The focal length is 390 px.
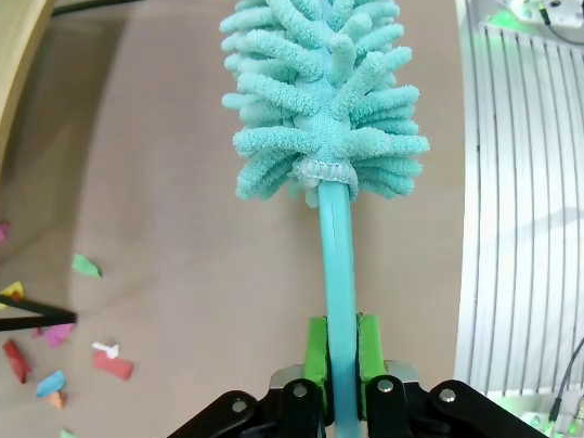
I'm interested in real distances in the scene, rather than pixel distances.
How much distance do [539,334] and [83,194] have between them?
2.044 feet

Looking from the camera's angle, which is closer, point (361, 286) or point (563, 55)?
point (361, 286)

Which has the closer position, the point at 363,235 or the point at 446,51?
the point at 363,235

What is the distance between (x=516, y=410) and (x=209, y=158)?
0.52 m

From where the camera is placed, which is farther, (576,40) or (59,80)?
(576,40)

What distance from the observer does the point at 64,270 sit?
38.3 cm

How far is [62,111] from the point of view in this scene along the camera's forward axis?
41.6 centimetres

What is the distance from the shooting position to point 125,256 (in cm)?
38.1

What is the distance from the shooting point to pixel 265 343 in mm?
360

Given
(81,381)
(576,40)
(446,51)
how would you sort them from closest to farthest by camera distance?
(81,381) → (446,51) → (576,40)

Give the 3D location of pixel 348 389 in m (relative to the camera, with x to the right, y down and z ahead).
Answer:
(0.018, 0.056, 0.120)

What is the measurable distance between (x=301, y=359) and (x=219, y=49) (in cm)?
34.3

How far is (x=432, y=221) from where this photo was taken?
1.217ft

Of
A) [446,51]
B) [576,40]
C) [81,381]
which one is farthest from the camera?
[576,40]

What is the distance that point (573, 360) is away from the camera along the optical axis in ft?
1.48

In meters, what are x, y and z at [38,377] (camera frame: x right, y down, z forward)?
(-0.299, 0.181, 0.365)

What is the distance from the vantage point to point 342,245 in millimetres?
125

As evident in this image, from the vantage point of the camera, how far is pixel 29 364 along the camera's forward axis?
367mm

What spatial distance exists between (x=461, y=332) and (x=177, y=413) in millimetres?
374

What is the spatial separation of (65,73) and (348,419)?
0.51 metres

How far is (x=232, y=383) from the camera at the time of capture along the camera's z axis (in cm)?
35.5

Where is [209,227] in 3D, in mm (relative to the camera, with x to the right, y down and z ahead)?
(-81, 8, 381)

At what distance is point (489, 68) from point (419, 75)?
0.820 feet
